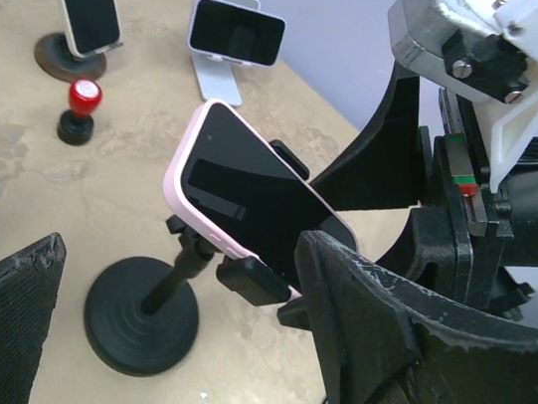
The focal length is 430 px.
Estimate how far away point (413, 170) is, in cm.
24.7
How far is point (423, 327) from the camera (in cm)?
7.2
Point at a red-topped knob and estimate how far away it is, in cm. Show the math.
Position in the image: (86, 93)
Edges: (85, 79), (85, 116)
Size in the image = 116 - 79 = 37 px
Actual size: about 4.0 cm
Depth = focal length * actual size / size in the image = 430 * 4.0 / 37 = 46.5 cm
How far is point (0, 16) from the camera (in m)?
0.564
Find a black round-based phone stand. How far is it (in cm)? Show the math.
Position in the image: (69, 68)
Edges: (36, 44), (101, 76)
Size in the image = sqrt((101 - 36)^2 + (76 - 44)^2) = 72 px
Actual size: about 9.1 cm
Depth = focal length * actual size / size in the image = 430 * 9.1 / 72 = 54.3 cm
